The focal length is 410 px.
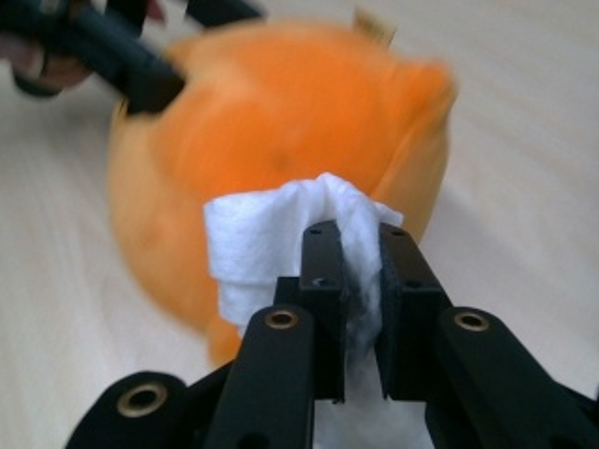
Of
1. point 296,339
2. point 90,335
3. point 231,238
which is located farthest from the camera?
point 90,335

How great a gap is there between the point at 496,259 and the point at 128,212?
0.511ft

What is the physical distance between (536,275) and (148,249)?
159mm

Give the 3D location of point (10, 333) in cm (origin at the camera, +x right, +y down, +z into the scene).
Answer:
(-13.1, 5.0, 18.8)

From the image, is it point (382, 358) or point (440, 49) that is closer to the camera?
point (382, 358)

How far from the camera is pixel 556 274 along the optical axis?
17.5cm

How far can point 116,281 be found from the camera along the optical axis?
0.650ft

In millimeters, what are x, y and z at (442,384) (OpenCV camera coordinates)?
(24, 26, 66)

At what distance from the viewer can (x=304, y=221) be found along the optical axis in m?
0.094

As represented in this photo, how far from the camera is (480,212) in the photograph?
199 millimetres

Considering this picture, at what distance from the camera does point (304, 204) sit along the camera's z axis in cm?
9.3

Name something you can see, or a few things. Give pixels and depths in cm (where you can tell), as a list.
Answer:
- orange plush (272, 113)
- folded white wipe (291, 234): 9.3 cm

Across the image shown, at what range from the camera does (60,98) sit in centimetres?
29.6

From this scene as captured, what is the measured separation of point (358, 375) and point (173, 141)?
0.304ft

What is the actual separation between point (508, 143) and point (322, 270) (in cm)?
19.4

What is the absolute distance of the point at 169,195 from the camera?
0.132 meters

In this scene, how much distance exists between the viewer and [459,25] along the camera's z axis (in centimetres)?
29.8

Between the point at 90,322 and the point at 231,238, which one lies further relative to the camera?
the point at 90,322
